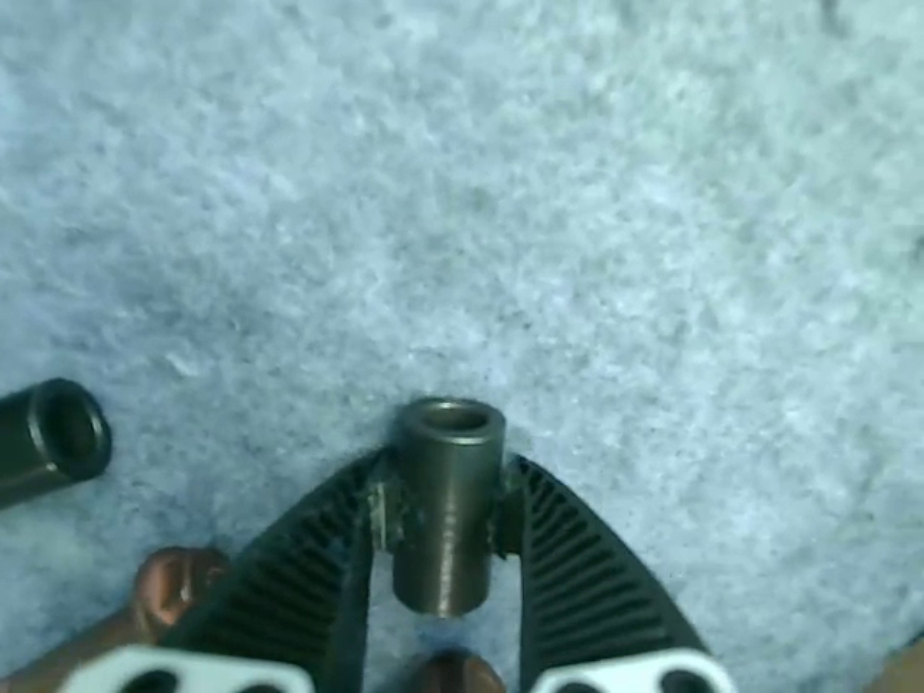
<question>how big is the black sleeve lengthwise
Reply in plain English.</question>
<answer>That's around 3.7 centimeters.</answer>
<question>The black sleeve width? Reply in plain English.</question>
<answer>1.7 centimeters or so.</answer>
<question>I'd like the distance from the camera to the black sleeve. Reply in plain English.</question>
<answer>It's about 10.5 centimeters away.</answer>
